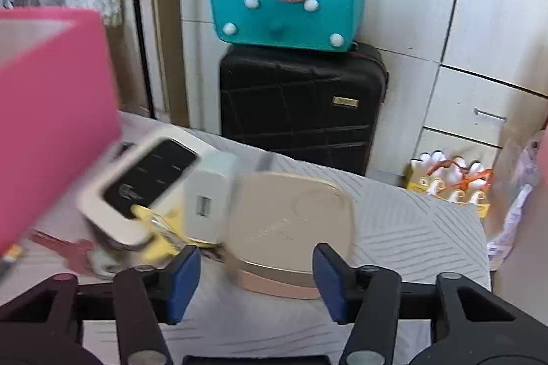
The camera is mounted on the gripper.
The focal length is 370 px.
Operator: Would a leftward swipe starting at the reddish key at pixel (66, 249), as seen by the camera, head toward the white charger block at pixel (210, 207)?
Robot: No
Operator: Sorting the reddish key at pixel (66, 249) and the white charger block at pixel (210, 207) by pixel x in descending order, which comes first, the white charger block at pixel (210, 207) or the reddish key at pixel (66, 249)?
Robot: The white charger block
